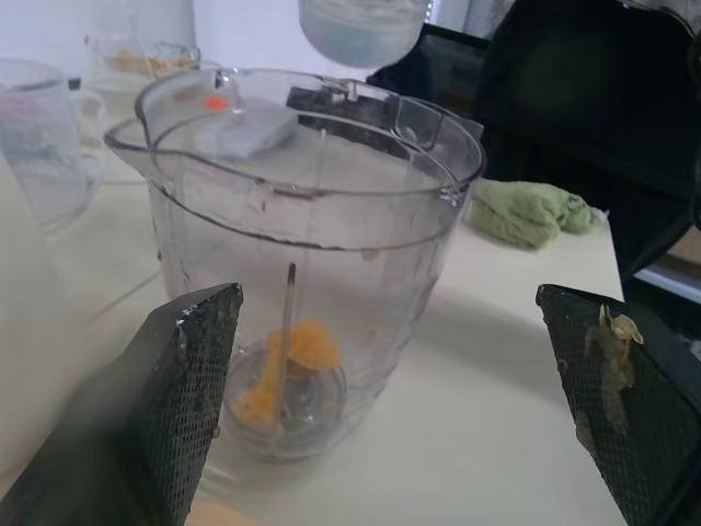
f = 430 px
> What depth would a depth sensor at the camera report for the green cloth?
469 millimetres.
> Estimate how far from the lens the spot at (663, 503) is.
62 millimetres.
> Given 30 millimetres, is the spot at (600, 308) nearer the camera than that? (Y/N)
N.
